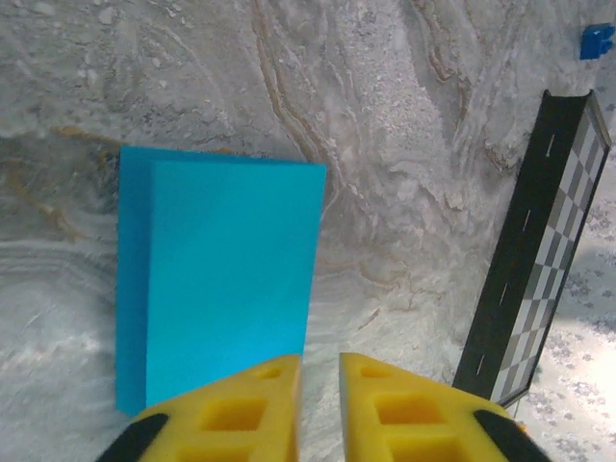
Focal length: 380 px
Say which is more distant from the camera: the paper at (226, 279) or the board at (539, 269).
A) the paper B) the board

B)

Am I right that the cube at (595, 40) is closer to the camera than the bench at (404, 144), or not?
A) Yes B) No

B)

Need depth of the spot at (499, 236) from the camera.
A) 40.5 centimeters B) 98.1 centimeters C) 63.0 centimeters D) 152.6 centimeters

A)

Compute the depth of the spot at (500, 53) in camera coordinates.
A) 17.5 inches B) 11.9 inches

B)

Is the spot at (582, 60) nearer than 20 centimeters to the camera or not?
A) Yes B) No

B)

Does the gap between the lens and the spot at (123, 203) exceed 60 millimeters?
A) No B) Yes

B)

